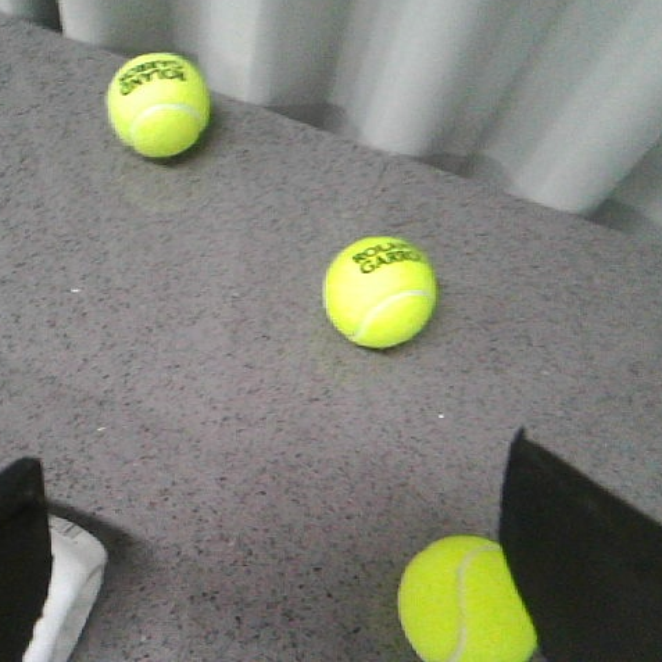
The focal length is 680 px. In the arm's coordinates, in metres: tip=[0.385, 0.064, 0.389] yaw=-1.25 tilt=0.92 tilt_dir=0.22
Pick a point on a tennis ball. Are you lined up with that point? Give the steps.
Tennis ball: at (157, 96)
Spot straight below the gripper: (212, 658)
Offset right in the image ~ -0.047 m
Offset up in the image ~ 0.320 m
Image right, in the arm's axes = (cos(yaw), sin(yaw)) = (cos(-1.25), sin(-1.25)) = (0.315, -0.949)
Image up, in the arm's axes = (-sin(yaw), cos(yaw)) = (0.949, 0.315)
Move = offset right * image right + offset up * image up = -0.047 * (0.315, -0.949) + 0.320 * (0.949, 0.315) = (0.289, 0.145) m
New position = tip + move = (0.385, 0.064) + (0.289, 0.145) = (0.674, 0.209) m
Distance to move = sqrt(0.289**2 + 0.145**2) = 0.323 m
Lined up (within 0.02 m)? 0.323 >= 0.02, so no
